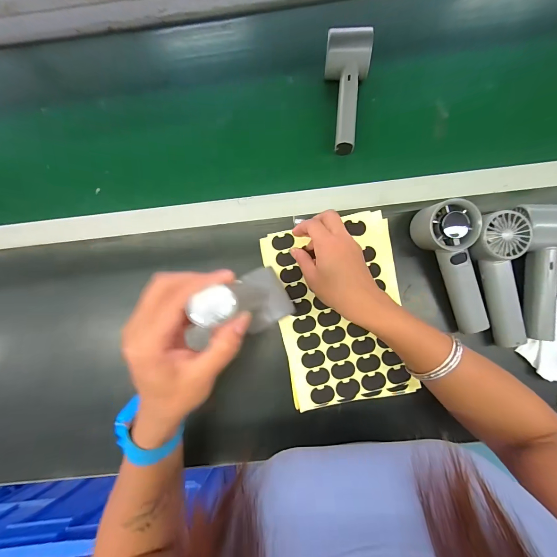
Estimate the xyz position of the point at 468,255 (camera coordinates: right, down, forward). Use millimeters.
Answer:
(219, -27, 337)

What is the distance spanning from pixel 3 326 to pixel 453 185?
2.043 feet

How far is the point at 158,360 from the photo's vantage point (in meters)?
0.19

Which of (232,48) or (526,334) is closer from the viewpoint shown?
(526,334)

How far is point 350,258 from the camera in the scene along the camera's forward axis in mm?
305

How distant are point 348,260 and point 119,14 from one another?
19.95 inches

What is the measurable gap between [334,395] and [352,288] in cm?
14.9

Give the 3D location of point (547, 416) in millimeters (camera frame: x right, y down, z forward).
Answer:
(249, 127, 270)

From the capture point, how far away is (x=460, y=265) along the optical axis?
0.34 metres

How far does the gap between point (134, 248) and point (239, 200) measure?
0.16m

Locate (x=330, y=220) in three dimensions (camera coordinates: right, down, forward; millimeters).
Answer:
(58, -65, 330)

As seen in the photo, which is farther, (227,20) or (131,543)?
(227,20)

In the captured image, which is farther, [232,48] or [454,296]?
[232,48]

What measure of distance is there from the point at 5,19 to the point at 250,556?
784 mm

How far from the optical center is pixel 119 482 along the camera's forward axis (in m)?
0.27

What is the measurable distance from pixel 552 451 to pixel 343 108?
1.377 feet

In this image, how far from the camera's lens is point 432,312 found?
1.250 ft

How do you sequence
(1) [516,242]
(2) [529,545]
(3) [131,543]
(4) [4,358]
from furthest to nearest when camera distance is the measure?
1. (4) [4,358]
2. (1) [516,242]
3. (3) [131,543]
4. (2) [529,545]

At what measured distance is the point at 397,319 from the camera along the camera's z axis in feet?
1.00

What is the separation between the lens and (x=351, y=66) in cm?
37.5

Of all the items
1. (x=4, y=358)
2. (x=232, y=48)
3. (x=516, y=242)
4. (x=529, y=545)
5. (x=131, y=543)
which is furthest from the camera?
(x=232, y=48)

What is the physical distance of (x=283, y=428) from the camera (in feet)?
1.31

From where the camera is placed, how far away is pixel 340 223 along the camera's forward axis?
1.071 ft
